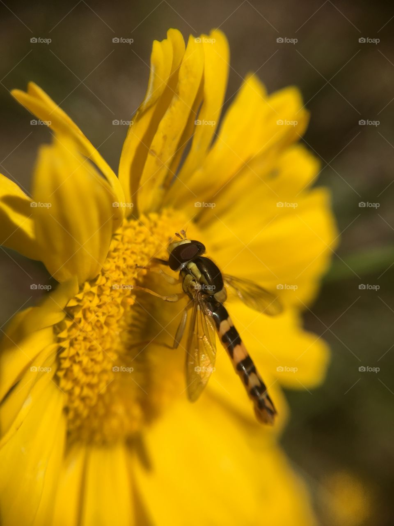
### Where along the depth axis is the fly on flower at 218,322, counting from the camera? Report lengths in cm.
4 cm

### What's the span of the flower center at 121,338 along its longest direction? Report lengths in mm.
11 mm

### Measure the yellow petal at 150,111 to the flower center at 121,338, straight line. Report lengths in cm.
1 cm

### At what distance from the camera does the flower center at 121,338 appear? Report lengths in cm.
4 cm

